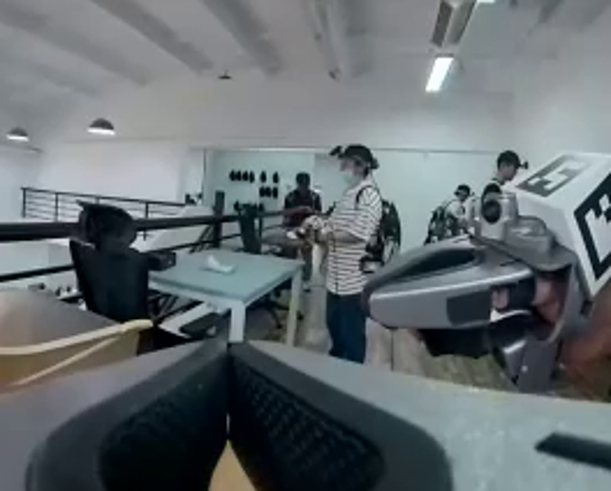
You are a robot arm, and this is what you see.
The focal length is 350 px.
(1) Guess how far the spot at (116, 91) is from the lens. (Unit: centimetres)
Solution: approx. 545.6 centimetres
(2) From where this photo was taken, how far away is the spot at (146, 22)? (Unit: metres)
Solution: approx. 3.894 metres
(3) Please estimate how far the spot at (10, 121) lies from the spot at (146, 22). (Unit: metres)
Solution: approx. 3.798 metres
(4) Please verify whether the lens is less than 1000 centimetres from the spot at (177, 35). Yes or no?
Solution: yes
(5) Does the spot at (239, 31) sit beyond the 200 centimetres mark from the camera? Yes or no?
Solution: yes
